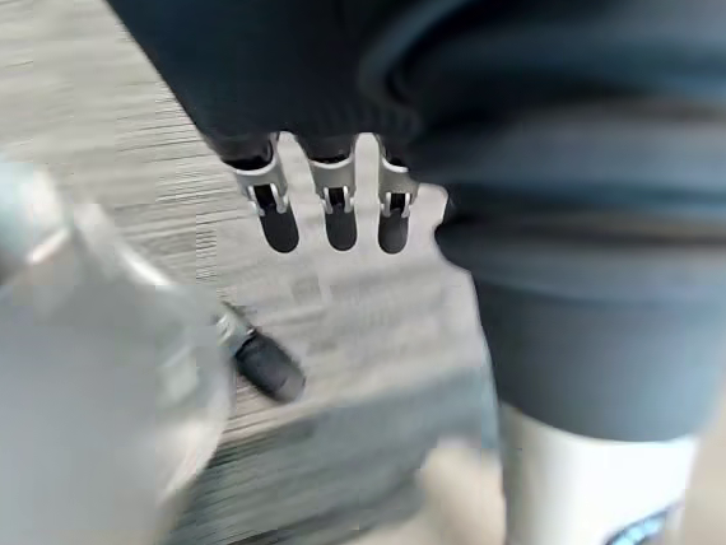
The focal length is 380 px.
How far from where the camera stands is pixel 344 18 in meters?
0.07

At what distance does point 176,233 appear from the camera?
0.55m

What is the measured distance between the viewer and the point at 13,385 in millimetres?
179

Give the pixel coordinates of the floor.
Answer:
(119, 126)

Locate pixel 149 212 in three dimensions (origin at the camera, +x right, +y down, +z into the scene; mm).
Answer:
(-296, -84, 542)

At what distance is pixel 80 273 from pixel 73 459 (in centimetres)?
9.8

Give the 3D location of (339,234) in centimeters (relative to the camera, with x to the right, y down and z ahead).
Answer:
(-1.3, -2.1, 21.7)

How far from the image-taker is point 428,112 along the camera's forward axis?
0.07 m

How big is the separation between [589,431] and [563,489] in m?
0.02

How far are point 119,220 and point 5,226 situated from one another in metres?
0.37

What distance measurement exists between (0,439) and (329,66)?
21.1cm

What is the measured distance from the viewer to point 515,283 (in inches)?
2.56

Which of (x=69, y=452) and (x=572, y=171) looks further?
(x=69, y=452)

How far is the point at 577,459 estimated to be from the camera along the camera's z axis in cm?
8.6

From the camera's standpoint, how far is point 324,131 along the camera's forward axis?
104 millimetres

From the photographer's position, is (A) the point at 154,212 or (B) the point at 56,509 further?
(A) the point at 154,212

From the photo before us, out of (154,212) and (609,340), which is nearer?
(609,340)

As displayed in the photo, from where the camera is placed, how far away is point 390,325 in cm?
60.0
